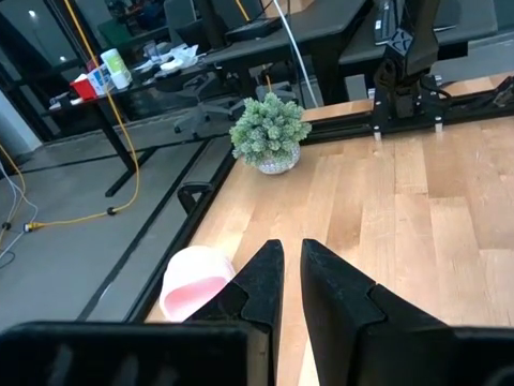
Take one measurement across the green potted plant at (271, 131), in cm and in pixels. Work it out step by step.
True size ≈ 12.8 cm
Edges: (253, 166), (286, 103)
Size in the image = √((286 − 253)² + (166 − 103)²) = 71 px
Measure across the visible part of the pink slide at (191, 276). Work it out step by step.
True size ≈ 10.8 cm
Edges: (159, 304), (222, 252)
Size in the image = √((222 − 159)² + (304 − 252)²) = 82 px
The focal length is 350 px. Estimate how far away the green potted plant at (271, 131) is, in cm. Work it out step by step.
Depth = focal length × true size / size in the image = 350 × 12.8 / 71 = 63.1 cm
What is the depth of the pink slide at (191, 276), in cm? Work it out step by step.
Depth = focal length × true size / size in the image = 350 × 10.8 / 82 = 46.1 cm
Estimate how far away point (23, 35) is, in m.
4.283
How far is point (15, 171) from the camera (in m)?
4.282
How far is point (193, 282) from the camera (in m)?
0.456
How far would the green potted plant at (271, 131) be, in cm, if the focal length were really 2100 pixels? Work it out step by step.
Depth = focal length × true size / size in the image = 2100 × 12.8 / 71 = 378.6 cm
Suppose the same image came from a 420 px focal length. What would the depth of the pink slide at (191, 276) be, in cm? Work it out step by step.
Depth = focal length × true size / size in the image = 420 × 10.8 / 82 = 55.3 cm
